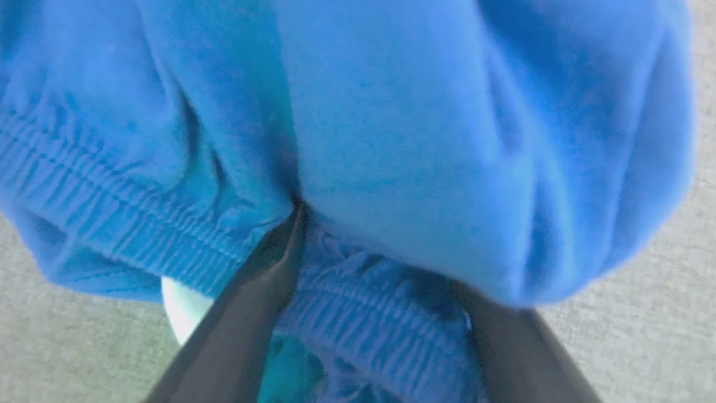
how far away is pixel 39,325 from pixel 581,332
Measure in mm. -> Close to 164 mm.
Along the viewing direction, how far away is pixel 569,313 in mm? -> Somewhere near 100 mm.
Estimate the camera's range to pixel 712,70. Measure in mm. -> Somewhere near 101 mm.
